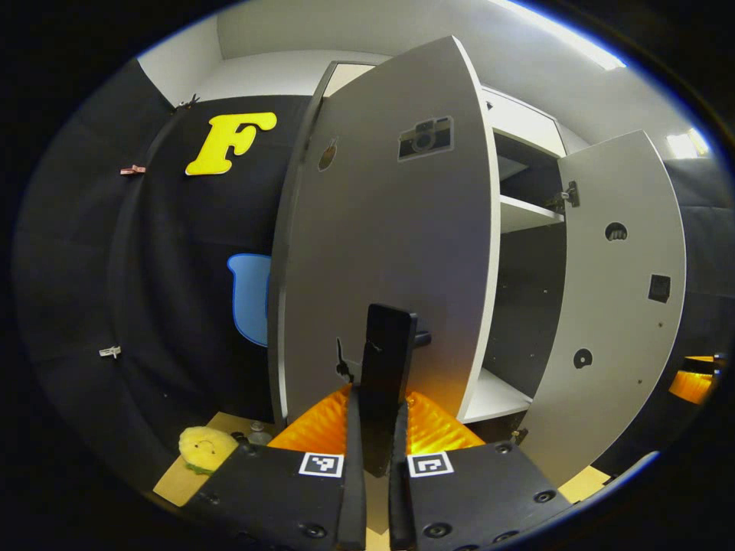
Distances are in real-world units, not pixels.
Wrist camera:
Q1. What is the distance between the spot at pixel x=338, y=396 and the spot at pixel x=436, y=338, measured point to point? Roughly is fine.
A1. Best guess: 6 centimetres.

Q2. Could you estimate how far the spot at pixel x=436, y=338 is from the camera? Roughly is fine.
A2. Roughly 12 centimetres.

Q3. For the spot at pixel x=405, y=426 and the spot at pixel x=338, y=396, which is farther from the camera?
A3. My answer is the spot at pixel x=338, y=396.

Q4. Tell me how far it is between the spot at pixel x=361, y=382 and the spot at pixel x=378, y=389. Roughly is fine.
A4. Close to 1 centimetre.

